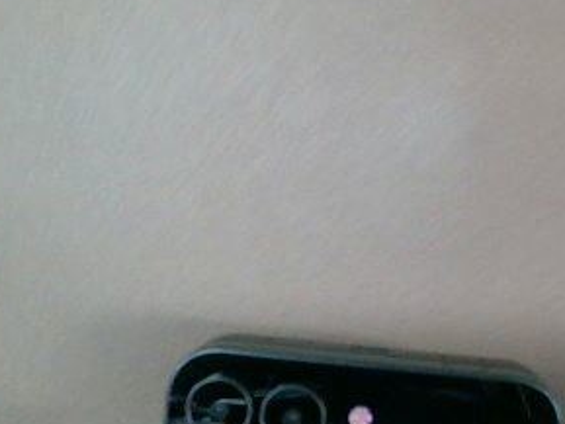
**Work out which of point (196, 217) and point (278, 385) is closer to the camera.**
Point (278, 385), by the look of it.

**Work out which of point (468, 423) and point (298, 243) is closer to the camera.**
Point (468, 423), by the look of it.

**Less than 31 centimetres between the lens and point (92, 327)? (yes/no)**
Yes

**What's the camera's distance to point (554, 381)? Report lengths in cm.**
I'd say 17.2 centimetres.

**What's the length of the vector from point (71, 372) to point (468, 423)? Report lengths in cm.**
I get 10.3 centimetres.

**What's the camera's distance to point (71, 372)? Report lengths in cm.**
Its depth is about 19.3 centimetres.

